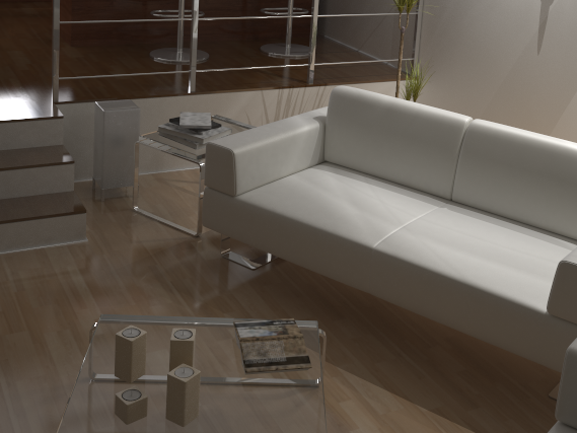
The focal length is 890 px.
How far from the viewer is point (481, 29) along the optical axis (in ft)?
16.4

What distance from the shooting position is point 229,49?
6103 millimetres

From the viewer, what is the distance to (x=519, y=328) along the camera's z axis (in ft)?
10.2

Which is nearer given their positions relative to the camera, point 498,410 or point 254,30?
point 498,410

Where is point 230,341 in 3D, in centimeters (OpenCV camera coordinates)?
(-18, 39, 304)

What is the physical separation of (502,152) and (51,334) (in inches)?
74.7

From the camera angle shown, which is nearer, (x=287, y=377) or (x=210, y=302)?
(x=287, y=377)

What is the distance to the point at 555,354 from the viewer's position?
10.0 feet

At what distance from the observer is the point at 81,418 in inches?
104

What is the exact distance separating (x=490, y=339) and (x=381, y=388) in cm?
42

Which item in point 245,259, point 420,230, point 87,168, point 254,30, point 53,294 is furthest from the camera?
point 254,30

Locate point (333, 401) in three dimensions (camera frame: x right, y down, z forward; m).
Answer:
(0.16, 0.61, 3.21)

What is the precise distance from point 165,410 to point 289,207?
123 centimetres

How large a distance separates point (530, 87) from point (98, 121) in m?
2.29

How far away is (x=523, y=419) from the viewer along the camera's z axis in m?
3.16

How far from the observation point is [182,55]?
5.75 metres

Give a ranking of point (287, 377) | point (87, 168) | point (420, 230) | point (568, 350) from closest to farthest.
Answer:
point (568, 350)
point (287, 377)
point (420, 230)
point (87, 168)

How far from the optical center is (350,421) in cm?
311

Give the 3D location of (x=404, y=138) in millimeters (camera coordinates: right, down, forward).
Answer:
(513, -341, 3952)

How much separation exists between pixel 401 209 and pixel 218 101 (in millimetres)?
1741

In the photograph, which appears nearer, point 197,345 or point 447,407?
point 197,345

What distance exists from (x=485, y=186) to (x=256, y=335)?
1289 mm

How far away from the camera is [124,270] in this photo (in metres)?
4.01
